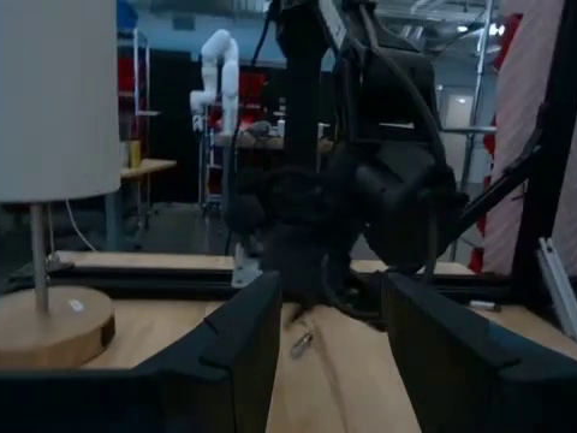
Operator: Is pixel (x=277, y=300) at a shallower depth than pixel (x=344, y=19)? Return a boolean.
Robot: True
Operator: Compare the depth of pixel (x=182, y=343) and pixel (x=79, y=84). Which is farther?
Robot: Pixel (x=79, y=84)
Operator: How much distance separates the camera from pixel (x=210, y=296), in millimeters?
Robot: Approx. 545 millimeters
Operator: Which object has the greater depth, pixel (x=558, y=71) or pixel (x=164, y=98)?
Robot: Pixel (x=164, y=98)
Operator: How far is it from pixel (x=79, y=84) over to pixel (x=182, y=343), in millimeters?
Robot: Approx. 356 millimeters
